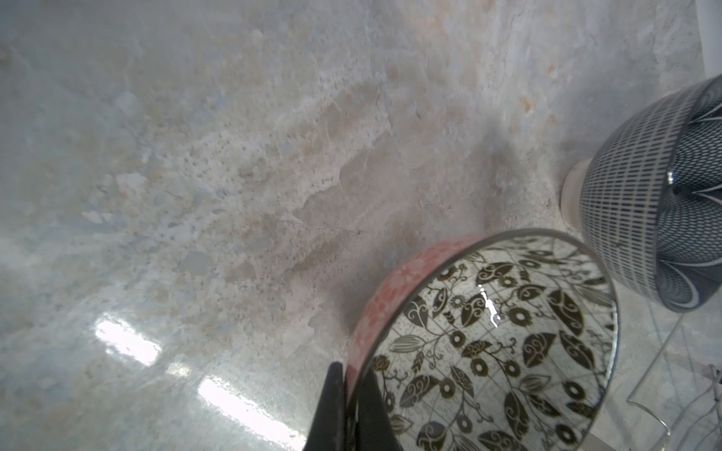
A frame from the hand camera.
Q1. Order the surface at [254, 327] and the surface at [128, 35] by distance to the camera: which is closest?
A1. surface at [128, 35]

Q2. I'd like the distance from the camera to the surface at [57, 191]. (Unit: cm) Round it.
A2. 8

Q3. What distance is the surface at [443, 368] from the camera at? (Unit: cm) Round it.
A3. 13

Q4. How far does the camera sit from the surface at [239, 289]? (Unit: cm) Round it.
A4. 11

Q5. What's the z-distance of the surface at [69, 30] from the camera? (Unit: cm) Round it.
A5. 8

Q6. Less than 20 centimeters from the camera: is that where the surface at [213, 434] is? Reply YES or NO.
A6. YES

